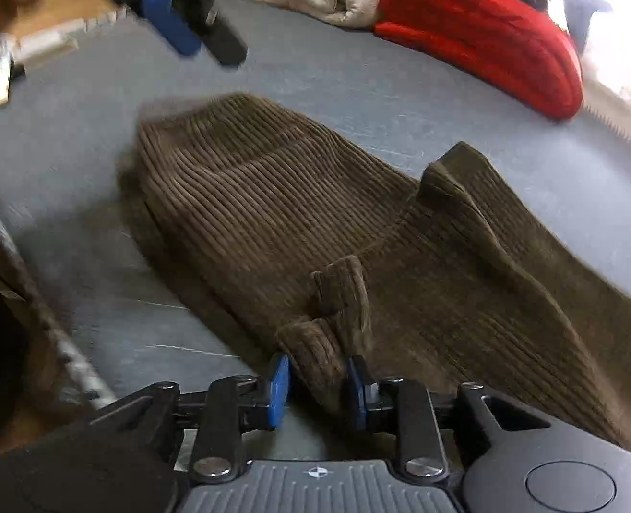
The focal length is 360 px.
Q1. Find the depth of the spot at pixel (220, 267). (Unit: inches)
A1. around 7.4 inches

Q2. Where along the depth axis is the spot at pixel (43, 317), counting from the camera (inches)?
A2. around 6.6 inches

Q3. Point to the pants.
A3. (275, 204)

